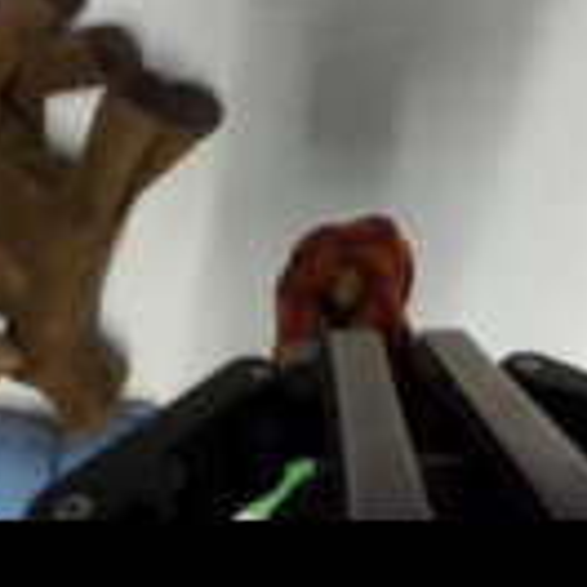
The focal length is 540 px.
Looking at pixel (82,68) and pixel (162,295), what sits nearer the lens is pixel (82,68).
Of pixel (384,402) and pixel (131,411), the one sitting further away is pixel (131,411).
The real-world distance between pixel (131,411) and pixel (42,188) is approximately 15 cm.
